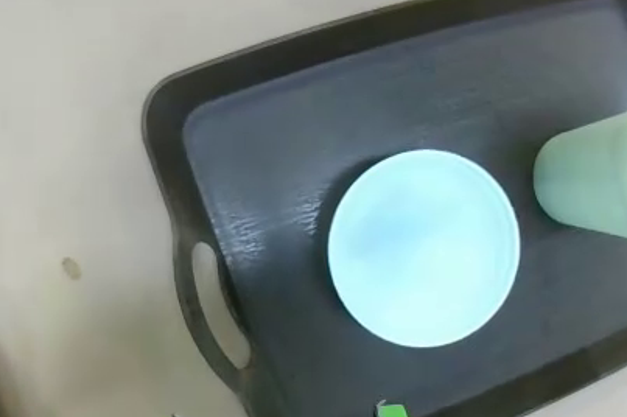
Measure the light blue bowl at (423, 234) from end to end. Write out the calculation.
True size ≈ 11.3 cm
Endpoints: (423, 150), (423, 346)
Size in pixels = 346 - 150 = 196 px
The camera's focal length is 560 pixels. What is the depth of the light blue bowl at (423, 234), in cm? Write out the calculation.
Depth = focal length * true size / size in pixels = 560 * 11.3 / 196 = 32.3 cm
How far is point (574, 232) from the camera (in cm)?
38.3
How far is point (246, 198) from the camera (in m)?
0.356
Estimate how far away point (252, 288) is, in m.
0.364
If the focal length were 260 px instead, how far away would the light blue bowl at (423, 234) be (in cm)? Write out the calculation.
Depth = focal length * true size / size in pixels = 260 * 11.3 / 196 = 15.0 cm
